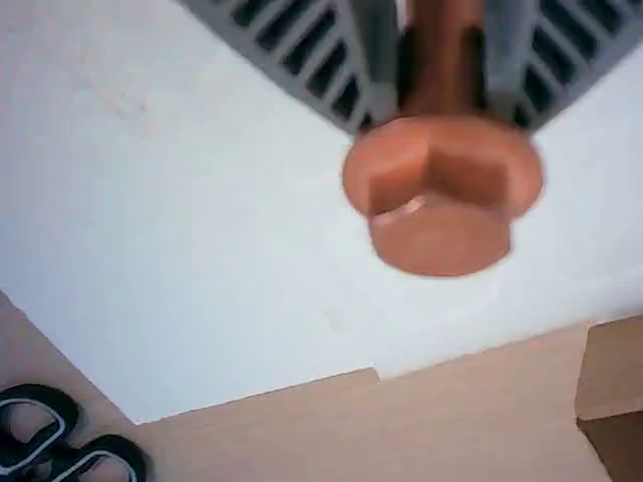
Using depth, how far is the spot at (x=28, y=415) from the spot at (x=81, y=342)? A rough figure will do. Tell me briefly.
Answer:
Roughly 36 mm in a straight line.
Estimate the distance from the camera to the spot at (x=50, y=453). A rough figure will do. Answer in a sentence.
Answer:
I'd say 196 mm.
How far away from the viewer does the spot at (x=28, y=415) sit? A rough figure will do. Tell me briefly.
Answer:
202 mm.
